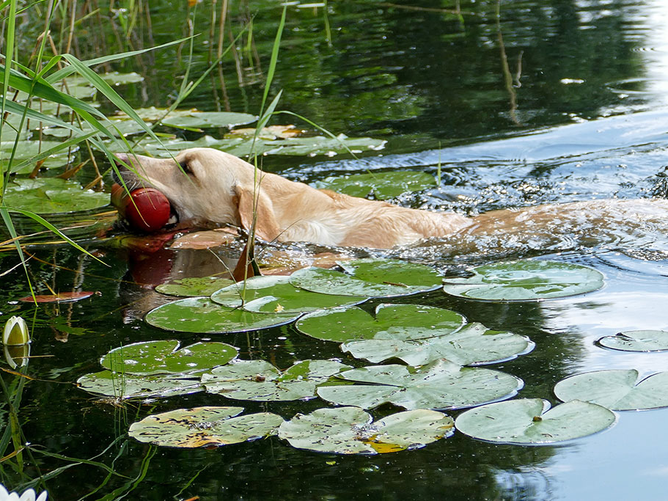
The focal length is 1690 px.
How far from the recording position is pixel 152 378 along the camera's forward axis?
16.8 ft

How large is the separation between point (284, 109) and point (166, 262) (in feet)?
19.9

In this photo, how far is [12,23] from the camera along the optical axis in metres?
4.93

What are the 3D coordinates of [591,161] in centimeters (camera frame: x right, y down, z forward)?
(172, -60, 1134)

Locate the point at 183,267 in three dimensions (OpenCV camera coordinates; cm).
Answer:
(-72, 8, 817)

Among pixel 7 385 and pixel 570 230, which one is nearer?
pixel 7 385

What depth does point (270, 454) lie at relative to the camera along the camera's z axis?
4236 millimetres

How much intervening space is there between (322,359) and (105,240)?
400 centimetres

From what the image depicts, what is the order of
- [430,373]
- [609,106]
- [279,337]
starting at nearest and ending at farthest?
[430,373] < [279,337] < [609,106]

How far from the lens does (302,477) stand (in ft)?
13.2

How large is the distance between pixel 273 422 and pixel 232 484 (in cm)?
49

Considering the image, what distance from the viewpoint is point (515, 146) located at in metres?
12.0

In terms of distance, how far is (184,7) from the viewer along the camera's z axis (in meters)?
24.2

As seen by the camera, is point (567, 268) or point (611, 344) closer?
point (611, 344)

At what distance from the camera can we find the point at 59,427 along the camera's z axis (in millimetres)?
4662

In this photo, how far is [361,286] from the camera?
22.3 ft

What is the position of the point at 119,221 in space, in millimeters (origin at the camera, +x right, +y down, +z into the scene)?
(-1183, -158, 9369)

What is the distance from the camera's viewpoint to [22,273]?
7.83 metres

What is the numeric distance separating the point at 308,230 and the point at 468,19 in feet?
39.4

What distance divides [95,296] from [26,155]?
3391mm

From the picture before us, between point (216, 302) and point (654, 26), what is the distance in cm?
1293

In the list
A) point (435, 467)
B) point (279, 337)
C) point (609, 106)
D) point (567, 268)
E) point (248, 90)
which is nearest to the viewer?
point (435, 467)
